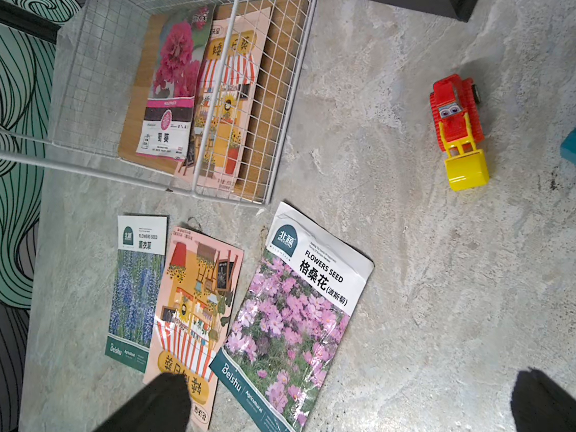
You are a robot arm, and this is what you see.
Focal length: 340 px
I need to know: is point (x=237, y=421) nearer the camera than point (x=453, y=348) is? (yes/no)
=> No.
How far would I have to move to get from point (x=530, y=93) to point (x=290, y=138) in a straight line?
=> About 20.1 centimetres.
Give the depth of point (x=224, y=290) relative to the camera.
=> About 36.7 centimetres.
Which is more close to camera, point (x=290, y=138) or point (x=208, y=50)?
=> Point (x=290, y=138).
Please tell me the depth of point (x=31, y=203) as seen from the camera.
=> About 75.6 centimetres.
